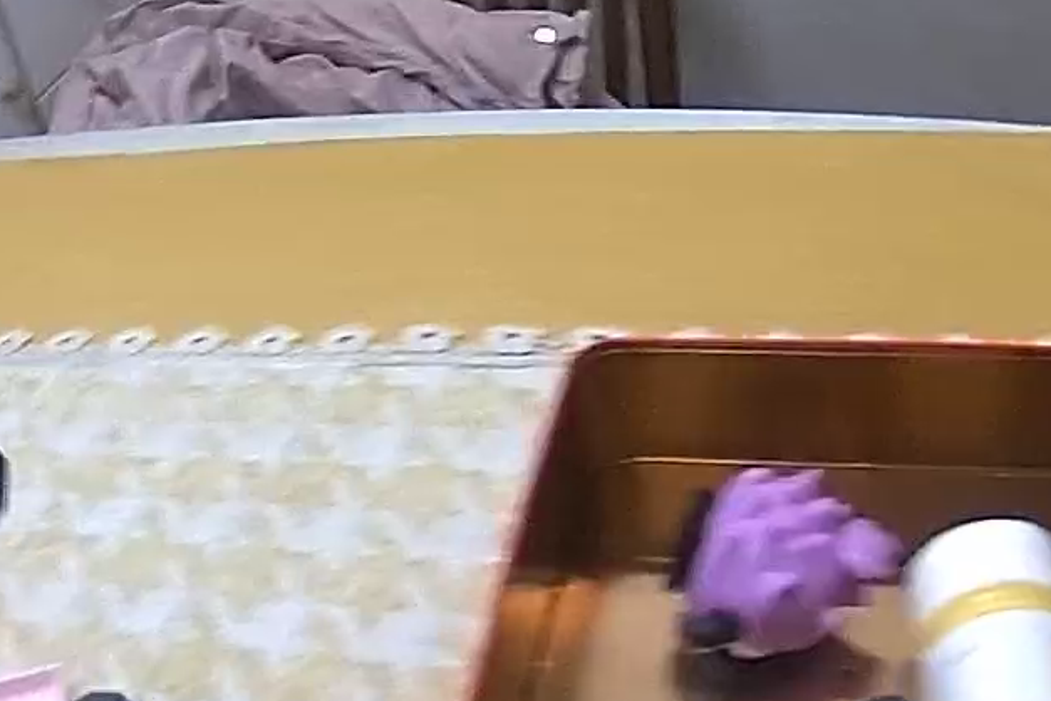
Swinging the camera left or right: which one points it more at the purple toy? right
After a pan to centre the purple toy that goes twice as far as needed, on which side of centre does the purple toy end up, right or left? left
